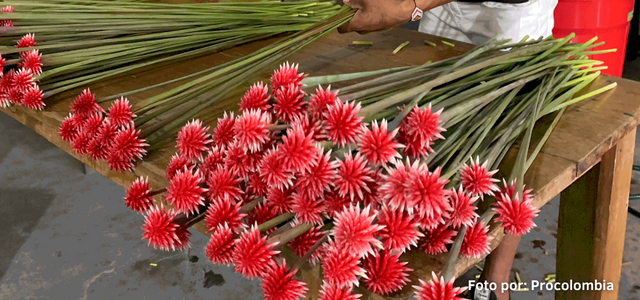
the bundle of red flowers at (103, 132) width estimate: 0.17 meters
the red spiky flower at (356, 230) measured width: 0.07 meters
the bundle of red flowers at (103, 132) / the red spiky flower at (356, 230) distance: 0.65 meters
